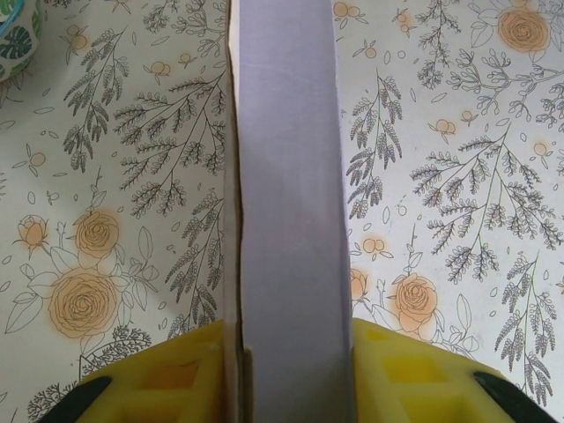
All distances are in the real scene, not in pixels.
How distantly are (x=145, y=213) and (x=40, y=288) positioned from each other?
74 millimetres

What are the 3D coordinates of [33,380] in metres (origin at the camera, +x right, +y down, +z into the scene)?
(-0.141, 0.095, 0.191)

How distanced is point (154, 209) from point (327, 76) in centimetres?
16.2

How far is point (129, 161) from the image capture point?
0.222 meters

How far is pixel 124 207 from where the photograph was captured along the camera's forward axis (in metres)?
0.215

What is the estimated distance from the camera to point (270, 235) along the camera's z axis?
2.98 inches

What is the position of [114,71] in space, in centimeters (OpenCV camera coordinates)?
(-11.9, -9.8, 23.7)

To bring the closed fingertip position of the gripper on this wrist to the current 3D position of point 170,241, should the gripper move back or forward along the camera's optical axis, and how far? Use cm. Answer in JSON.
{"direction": "forward", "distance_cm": 11.8}

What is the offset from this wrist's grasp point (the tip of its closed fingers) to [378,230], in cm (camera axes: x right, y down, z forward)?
(5.8, -2.3, 12.5)

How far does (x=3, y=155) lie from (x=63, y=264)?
3.33 inches

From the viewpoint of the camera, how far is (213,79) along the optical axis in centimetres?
23.8

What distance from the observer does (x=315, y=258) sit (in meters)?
0.076

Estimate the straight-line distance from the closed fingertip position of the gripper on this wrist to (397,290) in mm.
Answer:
135

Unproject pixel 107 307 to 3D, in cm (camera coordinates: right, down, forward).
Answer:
(-10.5, 5.7, 20.1)

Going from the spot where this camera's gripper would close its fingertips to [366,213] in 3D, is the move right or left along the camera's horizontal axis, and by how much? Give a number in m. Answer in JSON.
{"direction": "right", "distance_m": 0.050}

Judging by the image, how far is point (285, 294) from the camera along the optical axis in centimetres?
7.3

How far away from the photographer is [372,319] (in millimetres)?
206

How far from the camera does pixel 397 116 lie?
23.7 cm

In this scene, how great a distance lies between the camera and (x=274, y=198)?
0.078 metres

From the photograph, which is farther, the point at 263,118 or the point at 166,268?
the point at 166,268

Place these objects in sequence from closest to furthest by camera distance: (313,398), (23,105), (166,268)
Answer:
1. (313,398)
2. (166,268)
3. (23,105)

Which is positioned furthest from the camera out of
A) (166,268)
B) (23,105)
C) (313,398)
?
(23,105)

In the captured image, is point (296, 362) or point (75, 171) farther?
point (75, 171)

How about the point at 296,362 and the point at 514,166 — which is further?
the point at 514,166

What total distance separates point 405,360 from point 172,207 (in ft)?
0.584

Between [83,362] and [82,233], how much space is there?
0.075m

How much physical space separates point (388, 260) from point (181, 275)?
0.128m
